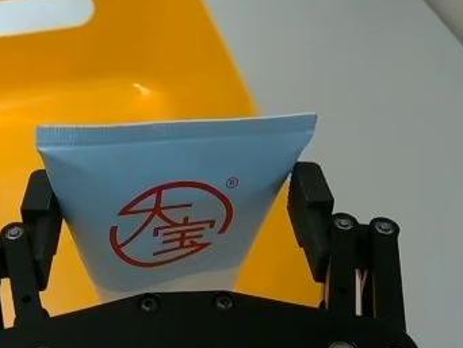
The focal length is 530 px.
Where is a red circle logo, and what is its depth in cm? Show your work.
Location: (175, 218)
Edge pixels: (111, 245), (227, 199)
Span in pixels = √((227 − 111)² + (245 − 199)²) = 125 px
Physical span ≈ 4.0 cm
Distance from the camera = focal length × physical span ÷ span in pixels = 530 × 4.0 ÷ 125 = 17.0 cm
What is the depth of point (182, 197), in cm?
16.3
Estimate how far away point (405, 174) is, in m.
0.393
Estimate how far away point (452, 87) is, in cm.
45.8
